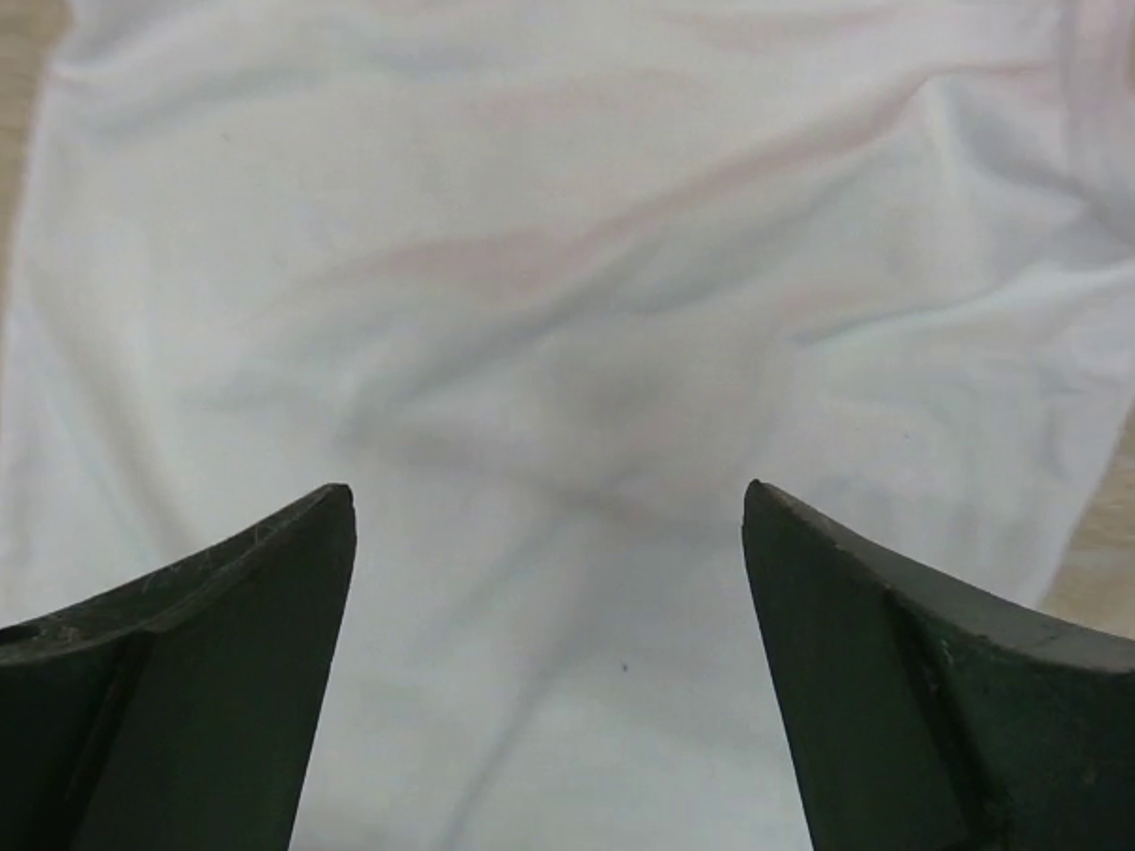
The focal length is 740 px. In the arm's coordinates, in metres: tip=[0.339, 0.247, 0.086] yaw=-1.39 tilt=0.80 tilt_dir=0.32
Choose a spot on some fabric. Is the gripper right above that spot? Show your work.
Fabric: at (545, 248)
Spot straight below the gripper: (583, 454)
Offset right in the picture ≈ -0.011 m
Offset up in the picture ≈ 0.058 m
Picture right, in the arm's axes = (cos(yaw), sin(yaw)) = (cos(-1.39), sin(-1.39)) = (0.180, -0.984)
Picture up, in the arm's axes = (-sin(yaw), cos(yaw)) = (0.984, 0.180)
Move = offset right * picture right + offset up * picture up = -0.011 * (0.180, -0.984) + 0.058 * (0.984, 0.180) = (0.055, 0.021) m
New position = tip + move = (0.339, 0.247) + (0.055, 0.021) = (0.394, 0.268) m
Length of the move = sqrt(0.055^2 + 0.021^2) = 0.059 m
Lined up (within 0.02 m)? 0.059 >= 0.02, so no
